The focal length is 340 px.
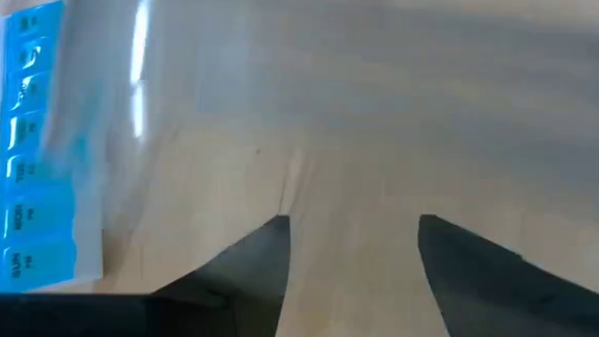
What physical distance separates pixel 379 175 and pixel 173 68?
16.2 cm

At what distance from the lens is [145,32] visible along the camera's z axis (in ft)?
0.838

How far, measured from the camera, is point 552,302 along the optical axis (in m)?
0.052

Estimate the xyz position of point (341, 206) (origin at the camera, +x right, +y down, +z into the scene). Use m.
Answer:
(0.025, 0.023, 0.199)

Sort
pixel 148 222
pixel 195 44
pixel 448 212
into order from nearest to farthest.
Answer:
pixel 448 212
pixel 148 222
pixel 195 44

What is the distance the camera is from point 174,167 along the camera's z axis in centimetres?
22.2

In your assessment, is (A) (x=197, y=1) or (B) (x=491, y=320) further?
(A) (x=197, y=1)

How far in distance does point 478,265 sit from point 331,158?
0.144 meters

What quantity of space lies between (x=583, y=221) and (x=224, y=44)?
0.250m

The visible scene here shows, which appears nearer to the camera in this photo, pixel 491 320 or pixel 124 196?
pixel 491 320

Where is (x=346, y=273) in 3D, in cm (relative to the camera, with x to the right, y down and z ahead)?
(2.7, 5.9, 18.9)

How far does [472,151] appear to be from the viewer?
0.196 meters

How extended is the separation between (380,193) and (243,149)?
0.091m

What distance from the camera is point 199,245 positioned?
20.6 cm

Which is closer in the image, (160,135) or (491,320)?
(491,320)

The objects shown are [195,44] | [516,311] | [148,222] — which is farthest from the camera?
[195,44]

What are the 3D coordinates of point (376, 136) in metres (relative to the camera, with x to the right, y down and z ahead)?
(0.048, -0.020, 0.208)

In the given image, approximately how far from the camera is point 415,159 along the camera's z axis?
0.200 metres

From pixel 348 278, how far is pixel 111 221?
0.153m

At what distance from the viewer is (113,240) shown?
215 millimetres

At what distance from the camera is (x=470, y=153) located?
7.72 inches

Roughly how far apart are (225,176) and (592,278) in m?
0.213

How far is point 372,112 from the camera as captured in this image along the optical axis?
0.212 metres
